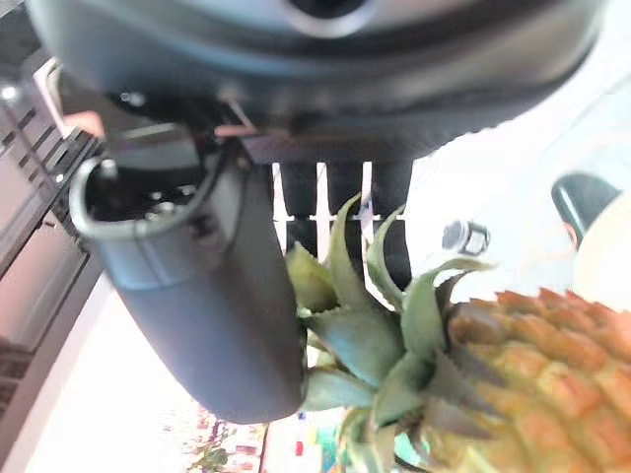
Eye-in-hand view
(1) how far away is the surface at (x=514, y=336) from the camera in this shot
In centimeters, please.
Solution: That's 9.1 centimeters.
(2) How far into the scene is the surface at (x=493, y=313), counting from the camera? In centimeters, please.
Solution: The camera is 9.7 centimeters from the surface at (x=493, y=313).
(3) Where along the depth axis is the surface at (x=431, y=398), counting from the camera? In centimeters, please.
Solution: I'd estimate 8.8 centimeters.
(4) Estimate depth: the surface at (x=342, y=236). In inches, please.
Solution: Roughly 4.2 inches from the viewpoint.
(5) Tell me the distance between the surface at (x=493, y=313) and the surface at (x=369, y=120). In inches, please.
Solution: 3.1 inches
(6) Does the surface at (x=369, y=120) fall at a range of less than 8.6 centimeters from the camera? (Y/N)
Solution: Y.
